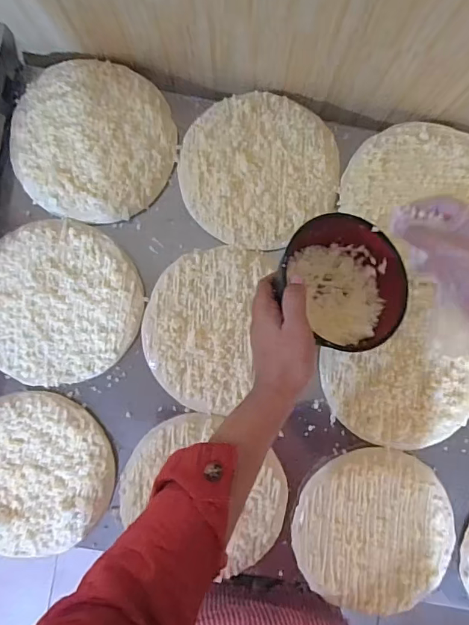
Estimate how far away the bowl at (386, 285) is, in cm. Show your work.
Edge pixels: (340, 212), (340, 351)
Physical size ≈ 15.0 cm
Size in pixels = 351 − 212 = 139 px
Focal length ≈ 460 px
Distance = focal length × physical size ÷ size in pixels = 460 × 15.0 ÷ 139 = 49.6 cm
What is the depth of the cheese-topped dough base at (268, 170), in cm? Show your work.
Edge pixels: (177, 170), (340, 170)
Physical size ≈ 20.6 cm
Size in pixels = 340 − 177 = 163 px
Distance = focal length × physical size ÷ size in pixels = 460 × 20.6 ÷ 163 = 58.1 cm
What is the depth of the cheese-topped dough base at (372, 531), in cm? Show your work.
Edge pixels: (374, 446), (375, 616)
Physical size ≈ 21.4 cm
Size in pixels = √((375 − 374)² + (616 − 446)²) = 170 px
Distance = focal length × physical size ÷ size in pixels = 460 × 21.4 ÷ 170 = 57.9 cm
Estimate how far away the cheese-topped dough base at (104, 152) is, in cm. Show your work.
Edge pixels: (9, 142), (178, 142)
Physical size ≈ 21.4 cm
Size in pixels = 178 − 9 = 169 px
Distance = focal length × physical size ÷ size in pixels = 460 × 21.4 ÷ 169 = 58.2 cm
